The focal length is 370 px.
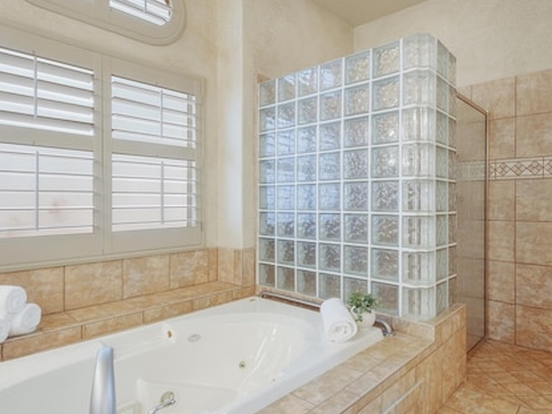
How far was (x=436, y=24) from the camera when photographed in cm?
282

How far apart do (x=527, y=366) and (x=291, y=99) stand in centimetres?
221

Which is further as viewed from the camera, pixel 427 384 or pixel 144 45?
pixel 144 45

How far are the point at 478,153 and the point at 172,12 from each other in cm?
225

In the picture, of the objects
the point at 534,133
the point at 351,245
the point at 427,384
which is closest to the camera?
the point at 427,384

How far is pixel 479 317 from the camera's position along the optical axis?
2541 mm

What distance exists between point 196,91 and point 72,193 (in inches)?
39.6

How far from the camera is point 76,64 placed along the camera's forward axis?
200cm

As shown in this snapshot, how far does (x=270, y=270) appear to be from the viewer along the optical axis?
98.6 inches

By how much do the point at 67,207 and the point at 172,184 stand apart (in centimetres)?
61

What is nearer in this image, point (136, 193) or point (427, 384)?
point (427, 384)

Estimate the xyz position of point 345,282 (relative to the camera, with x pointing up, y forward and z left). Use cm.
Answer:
(-43, 206, -40)

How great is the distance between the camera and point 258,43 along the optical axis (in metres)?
2.53

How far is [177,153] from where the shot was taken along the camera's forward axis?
2.42 m

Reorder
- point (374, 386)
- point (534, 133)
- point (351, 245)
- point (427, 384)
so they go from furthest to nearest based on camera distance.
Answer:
1. point (534, 133)
2. point (351, 245)
3. point (427, 384)
4. point (374, 386)

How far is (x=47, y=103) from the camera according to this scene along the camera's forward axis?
191cm

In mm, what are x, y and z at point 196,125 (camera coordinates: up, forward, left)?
(546, 2521, 525)

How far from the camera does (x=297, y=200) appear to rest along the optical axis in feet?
7.53

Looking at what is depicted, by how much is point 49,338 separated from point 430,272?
177 cm

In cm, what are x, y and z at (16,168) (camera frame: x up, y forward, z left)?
(18, 184, 121)

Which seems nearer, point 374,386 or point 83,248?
point 374,386

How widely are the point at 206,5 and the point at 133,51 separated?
68 cm

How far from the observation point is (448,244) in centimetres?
193
